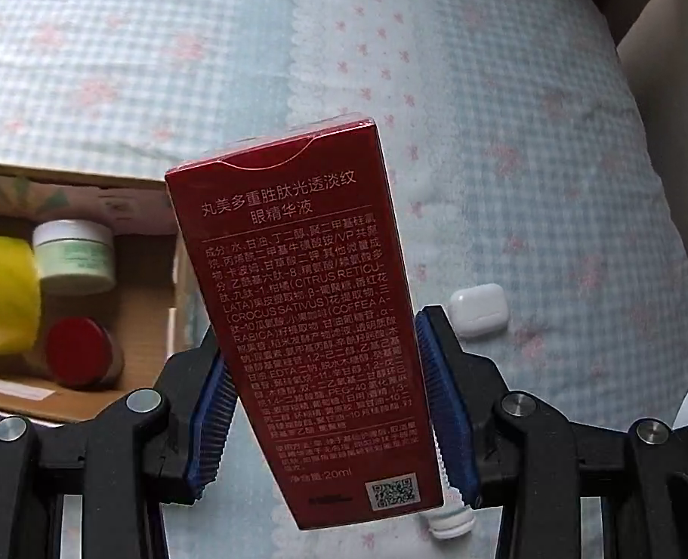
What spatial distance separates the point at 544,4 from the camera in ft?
1.803

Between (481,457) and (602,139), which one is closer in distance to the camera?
(481,457)

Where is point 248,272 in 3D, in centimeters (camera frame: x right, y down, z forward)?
(-1.8, -0.1, 8.8)

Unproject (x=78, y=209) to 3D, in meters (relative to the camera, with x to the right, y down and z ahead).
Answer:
(-0.206, -0.047, 0.316)

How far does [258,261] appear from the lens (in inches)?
3.45

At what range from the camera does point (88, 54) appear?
1.292 ft

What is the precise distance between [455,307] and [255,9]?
0.381m

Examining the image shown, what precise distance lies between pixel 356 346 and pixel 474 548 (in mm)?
378

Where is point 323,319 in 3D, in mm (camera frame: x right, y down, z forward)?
(-4, 8, 93)

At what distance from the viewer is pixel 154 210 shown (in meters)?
0.328

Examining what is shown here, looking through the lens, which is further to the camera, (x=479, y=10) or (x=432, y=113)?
(x=479, y=10)

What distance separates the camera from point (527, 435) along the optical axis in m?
0.072

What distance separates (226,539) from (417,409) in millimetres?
316

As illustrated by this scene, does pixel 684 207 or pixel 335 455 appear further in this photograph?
pixel 684 207

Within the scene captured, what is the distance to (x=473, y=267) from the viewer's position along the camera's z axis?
43.5cm

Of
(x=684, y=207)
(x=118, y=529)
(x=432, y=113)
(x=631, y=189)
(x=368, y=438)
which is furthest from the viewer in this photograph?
(x=684, y=207)

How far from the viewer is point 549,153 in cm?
48.4

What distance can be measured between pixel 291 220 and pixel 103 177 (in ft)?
0.858

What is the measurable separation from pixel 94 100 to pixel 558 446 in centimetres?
46.9

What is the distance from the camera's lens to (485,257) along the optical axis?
0.440 metres

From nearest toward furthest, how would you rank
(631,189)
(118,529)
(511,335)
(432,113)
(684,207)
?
(118,529)
(511,335)
(432,113)
(631,189)
(684,207)

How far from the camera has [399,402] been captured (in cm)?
10.1

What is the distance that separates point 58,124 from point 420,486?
443 millimetres
